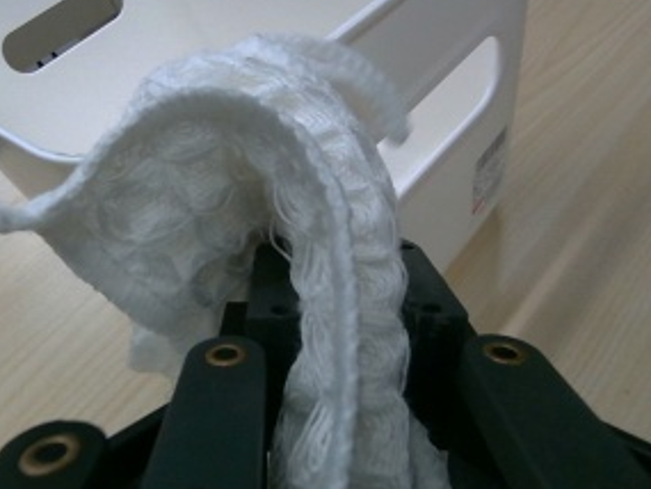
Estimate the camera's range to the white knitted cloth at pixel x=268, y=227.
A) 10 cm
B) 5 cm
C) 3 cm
A
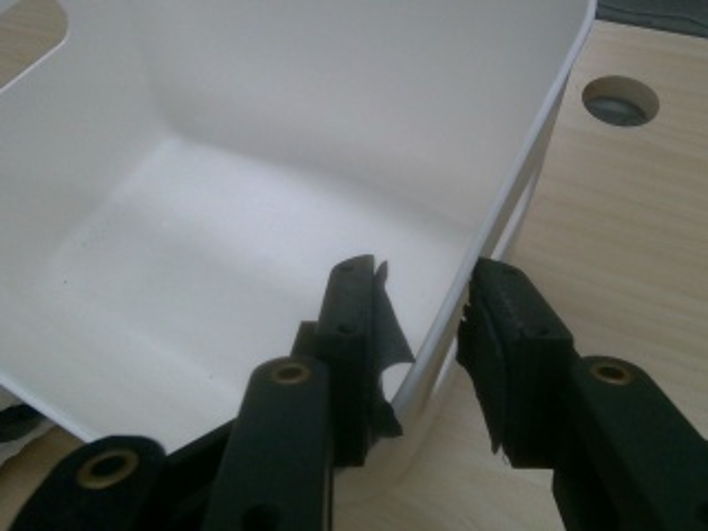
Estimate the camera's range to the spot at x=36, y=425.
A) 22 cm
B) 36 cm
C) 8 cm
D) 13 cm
A
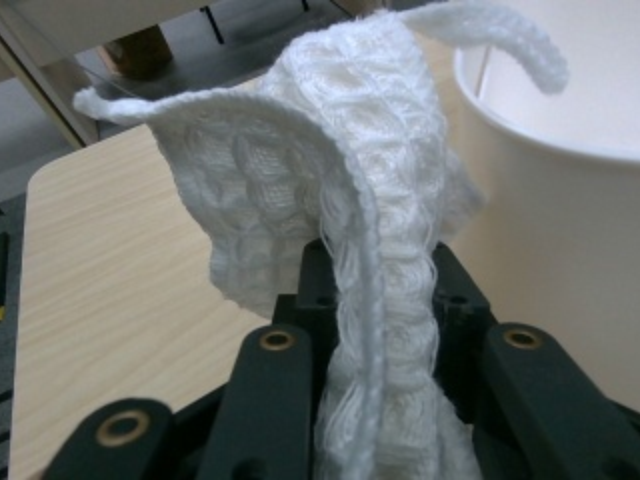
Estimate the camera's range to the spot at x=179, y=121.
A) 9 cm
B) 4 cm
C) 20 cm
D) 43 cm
A
